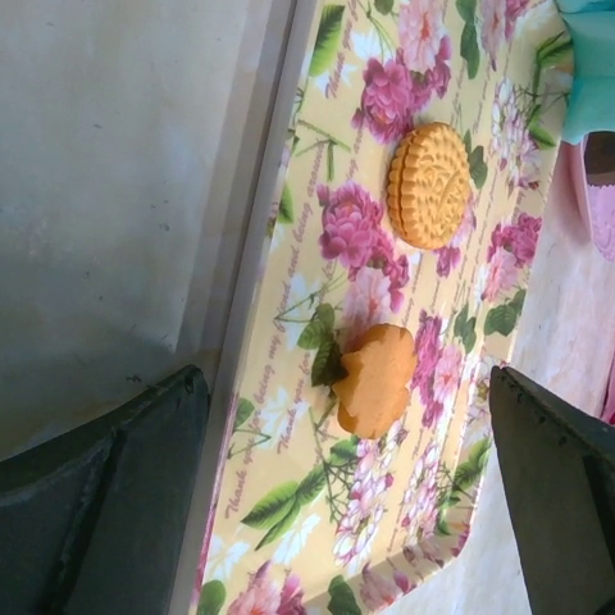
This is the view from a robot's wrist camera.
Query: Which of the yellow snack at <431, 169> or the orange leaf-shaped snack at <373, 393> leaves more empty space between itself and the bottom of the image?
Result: The yellow snack.
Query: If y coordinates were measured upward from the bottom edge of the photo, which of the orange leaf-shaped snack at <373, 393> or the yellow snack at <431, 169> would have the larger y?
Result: The yellow snack.
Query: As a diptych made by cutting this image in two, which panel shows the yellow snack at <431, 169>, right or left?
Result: Right.
